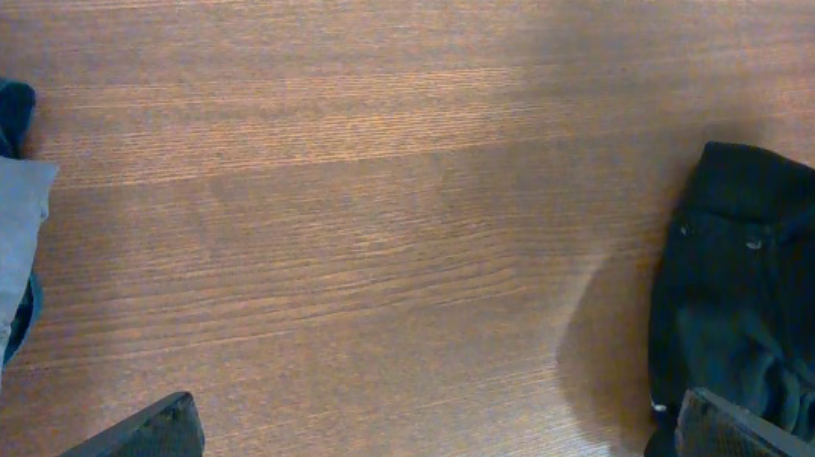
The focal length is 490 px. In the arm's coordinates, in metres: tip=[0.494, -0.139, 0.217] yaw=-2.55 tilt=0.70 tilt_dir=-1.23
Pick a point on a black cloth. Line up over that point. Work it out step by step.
Black cloth: pixel (791, 288)
Going straight down, the gripper lands at: (368, 370)
Error right in the picture ≈ 0.265 m
Error up in the picture ≈ 0.054 m
Picture right, in the arm's axes = (cos(yaw), sin(yaw)) = (cos(-2.55), sin(-2.55)) = (-0.830, -0.558)
Picture up, in the arm's axes = (-sin(yaw), cos(yaw)) = (0.558, -0.830)
Move = error right × picture right + error up × picture up = 0.265 × (-0.830, -0.558) + 0.054 × (0.558, -0.830) = (-0.190, -0.193) m
Target = tip + move = (0.494, -0.139) + (-0.190, -0.193) = (0.304, -0.332) m
Length of the move = √((-0.190)² + (-0.193)²) = 0.271 m
Already lined up (within 0.02 m)? 0.271 ≥ 0.02, so no
